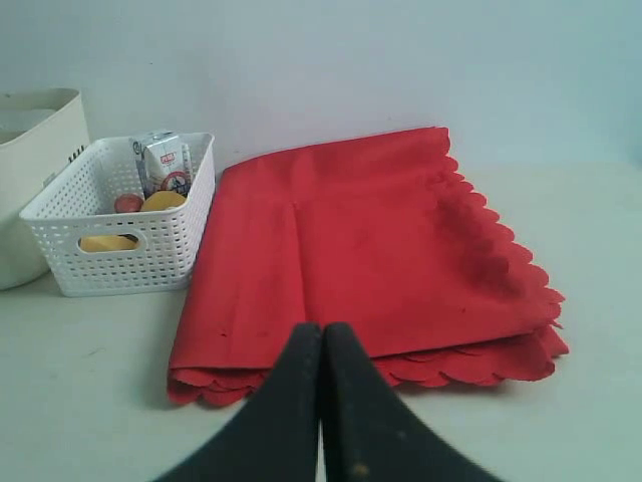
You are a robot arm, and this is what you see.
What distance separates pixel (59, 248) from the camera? Its depth is about 44.7 centimeters.
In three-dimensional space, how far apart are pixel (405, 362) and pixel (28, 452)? ~26.1 centimeters
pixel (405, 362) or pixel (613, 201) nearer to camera It's pixel (405, 362).
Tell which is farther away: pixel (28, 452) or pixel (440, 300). Farther: pixel (440, 300)
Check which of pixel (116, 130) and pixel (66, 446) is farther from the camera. It would be pixel (116, 130).
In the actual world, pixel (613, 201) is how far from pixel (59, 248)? That's roughly 59.6 centimeters.
